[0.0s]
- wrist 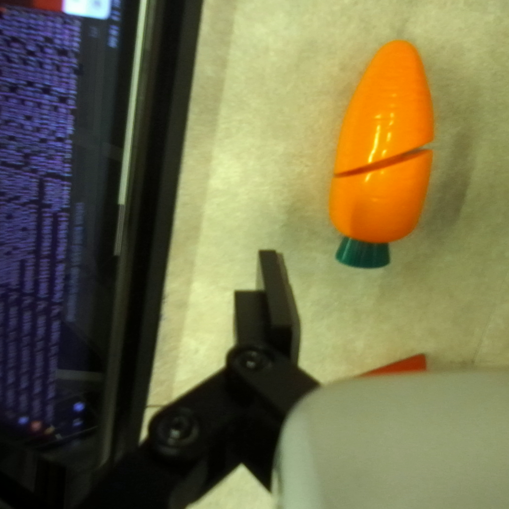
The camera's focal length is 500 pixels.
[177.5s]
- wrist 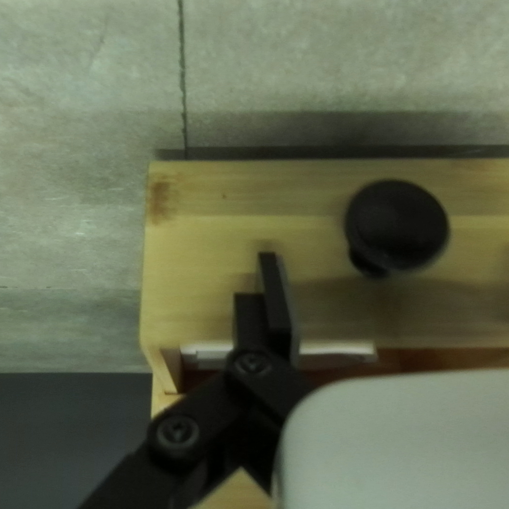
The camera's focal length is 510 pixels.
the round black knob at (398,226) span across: 3.2 cm
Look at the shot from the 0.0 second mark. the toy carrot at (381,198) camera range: 17.9 cm
